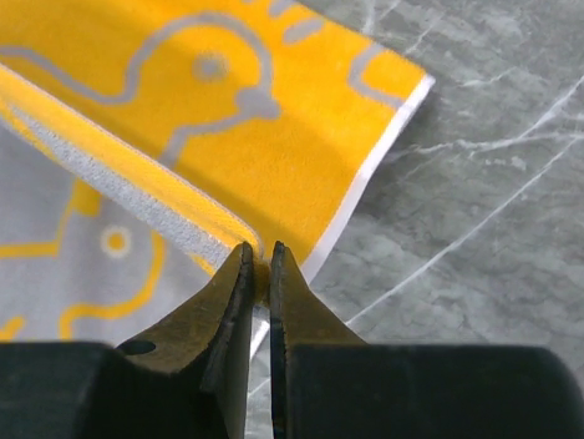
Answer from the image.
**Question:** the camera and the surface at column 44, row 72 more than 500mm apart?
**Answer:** nope

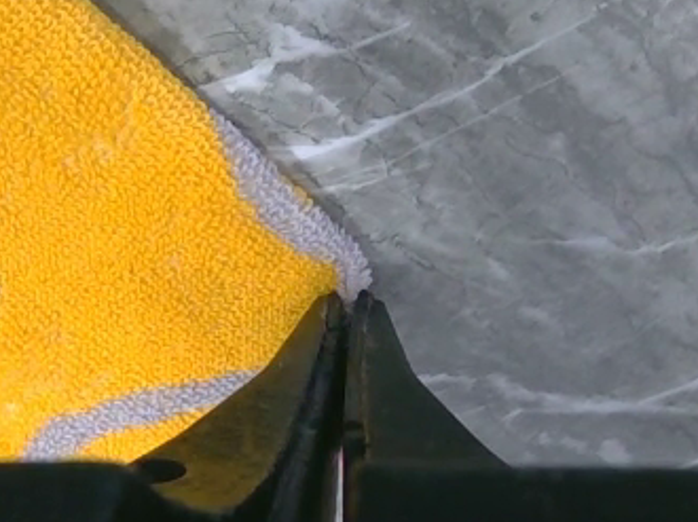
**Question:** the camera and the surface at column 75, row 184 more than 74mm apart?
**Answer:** yep

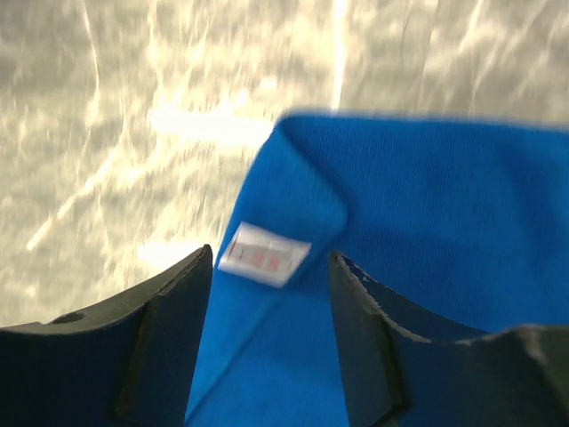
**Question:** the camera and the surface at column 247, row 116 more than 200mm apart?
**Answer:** nope

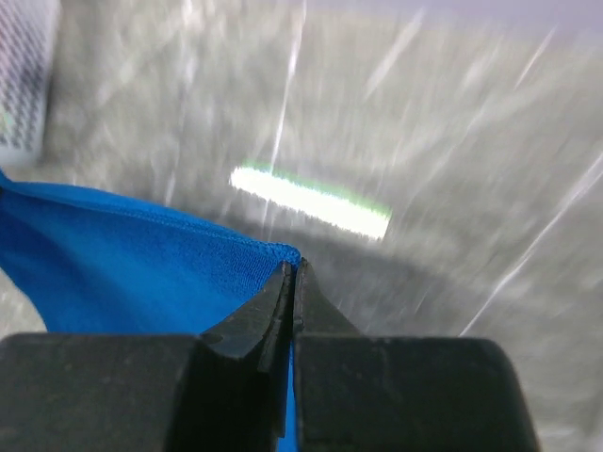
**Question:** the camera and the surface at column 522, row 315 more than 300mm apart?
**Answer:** nope

